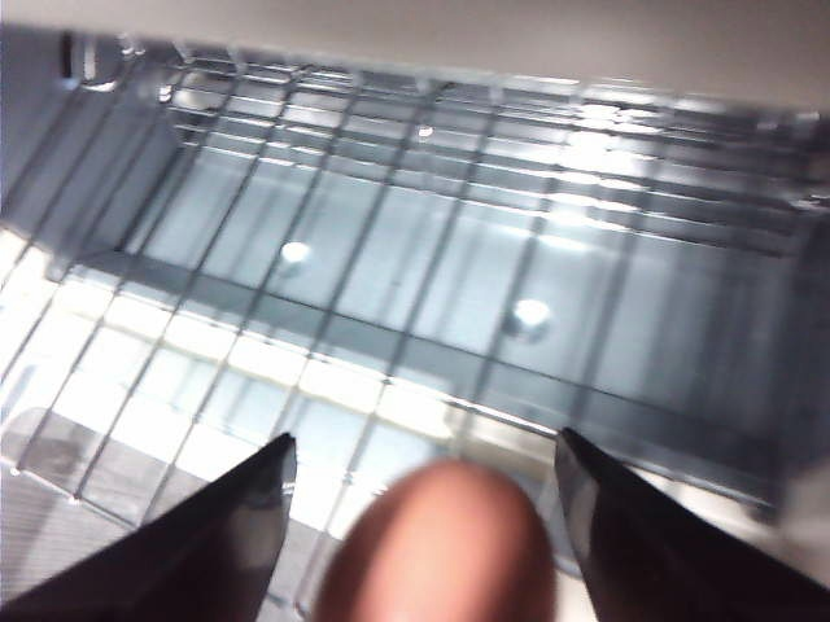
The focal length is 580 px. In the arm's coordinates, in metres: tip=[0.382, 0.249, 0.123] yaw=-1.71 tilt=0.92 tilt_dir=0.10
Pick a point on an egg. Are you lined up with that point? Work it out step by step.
Egg: pixel (441, 546)
Spot straight below the gripper: (432, 452)
Gap right in the picture ~ 0.005 m
Gap up in the picture ~ -0.020 m
Picture right, in the arm's axes = (cos(yaw), sin(yaw)) = (cos(-1.71), sin(-1.71)) = (-0.139, -0.990)
Picture up, in the arm's axes = (-sin(yaw), cos(yaw)) = (0.990, -0.139)
Move = gap right * picture right + gap up * picture up = 0.005 * (-0.139, -0.990) + (-0.020) * (0.990, -0.139) = (-0.020, -0.002) m
Goal = tip + move = (0.382, 0.249) + (-0.020, -0.002) = (0.362, 0.247) m
Length of the move = sqrt((-0.020)**2 + (-0.002)**2) = 0.02010 m
Lined up (within 0.02 m)? 0.02010 >= 0.02, so no
